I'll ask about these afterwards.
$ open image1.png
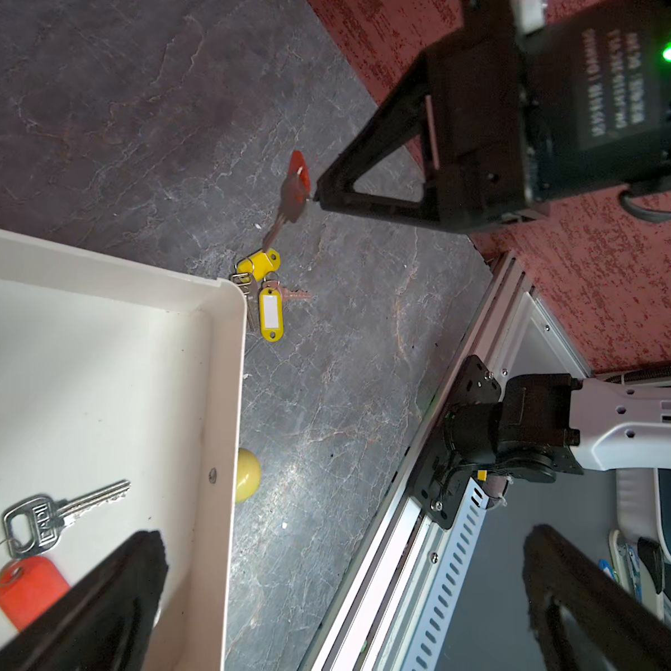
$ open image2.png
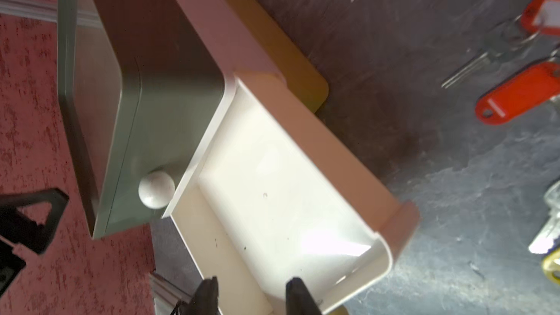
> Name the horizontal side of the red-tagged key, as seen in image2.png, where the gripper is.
left
